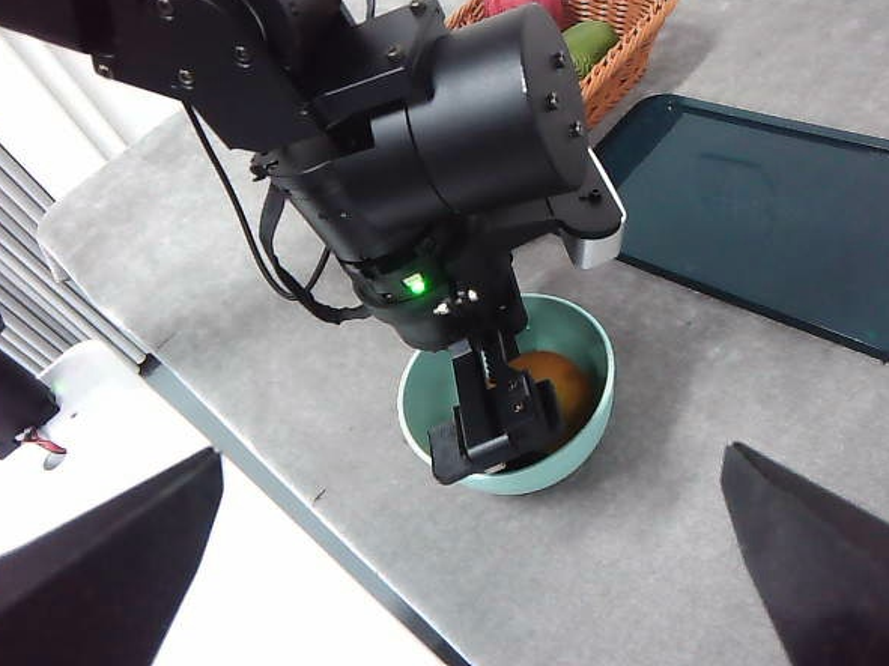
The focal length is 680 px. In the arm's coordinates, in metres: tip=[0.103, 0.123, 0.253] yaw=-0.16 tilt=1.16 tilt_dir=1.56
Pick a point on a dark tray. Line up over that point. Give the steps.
Dark tray: pixel (802, 223)
Where the gripper would land: below the picture
Offset right in the picture ≈ 0.145 m
Offset up in the picture ≈ 0.277 m
Picture right, in the arm's axes = (cos(yaw), sin(yaw)) = (cos(-0.16), sin(-0.16)) = (0.987, -0.159)
Picture up, in the arm's axes = (-sin(yaw), cos(yaw)) = (0.159, 0.987)
Move = offset right * picture right + offset up * picture up = 0.145 * (0.987, -0.159) + 0.277 * (0.159, 0.987) = (0.187, 0.250) m
Goal = tip + move = (0.103, 0.123) + (0.187, 0.250) = (0.290, 0.373) m
Length of the move = sqrt(0.187^2 + 0.250^2) = 0.312 m
Lined up to begin with (within 0.02 m)? 0.312 >= 0.02, so no
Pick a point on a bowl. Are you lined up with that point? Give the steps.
Bowl: pixel (561, 328)
Where the gripper would land: below the picture
Offset right in the picture ≈ -0.010 m
Offset up in the picture ≈ 0.192 m
Picture right, in the arm's axes = (cos(yaw), sin(yaw)) = (cos(-0.16), sin(-0.16)) = (0.987, -0.159)
Picture up, in the arm's axes = (-sin(yaw), cos(yaw)) = (0.159, 0.987)
Move = offset right * picture right + offset up * picture up = -0.010 * (0.987, -0.159) + 0.192 * (0.159, 0.987) = (0.021, 0.191) m
Goal = tip + move = (0.103, 0.123) + (0.021, 0.191) = (0.124, 0.314) m
Length of the move = sqrt(0.021^2 + 0.191^2) = 0.192 m
Lined up (within 0.02 m)? 0.192 >= 0.02, so no
